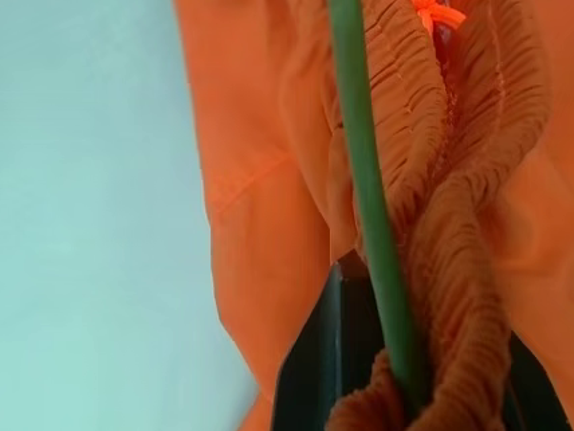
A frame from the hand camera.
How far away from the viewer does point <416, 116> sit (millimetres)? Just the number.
82
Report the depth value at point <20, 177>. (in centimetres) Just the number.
23.8
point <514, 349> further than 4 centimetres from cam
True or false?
true
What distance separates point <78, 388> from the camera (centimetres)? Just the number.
20.7
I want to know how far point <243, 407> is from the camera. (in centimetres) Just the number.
18.7
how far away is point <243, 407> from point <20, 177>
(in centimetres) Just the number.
13.9
